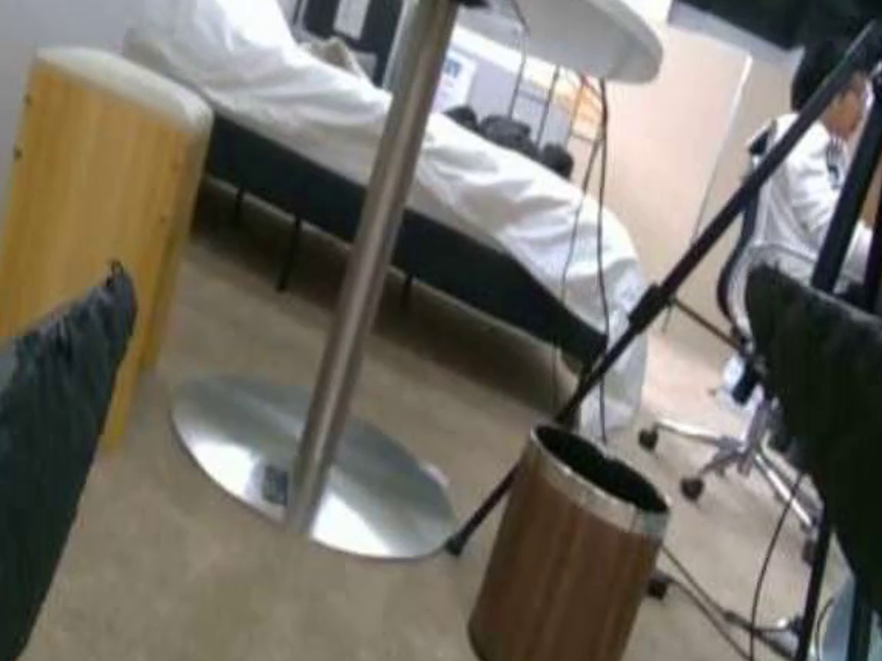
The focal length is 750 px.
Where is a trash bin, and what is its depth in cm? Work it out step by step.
Pixel: (585, 520)
Endpoints: (492, 552), (640, 602)
Span in pixels = sqrt((640 - 492)^2 + (602 - 552)^2) = 156 px
Actual span ≈ 20.1 cm
Distance from the camera = focal length * actual span / span in pixels = 750 * 20.1 / 156 = 96.6 cm
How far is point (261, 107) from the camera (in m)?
2.349
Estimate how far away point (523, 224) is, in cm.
224.9
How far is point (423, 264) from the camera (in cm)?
235.1
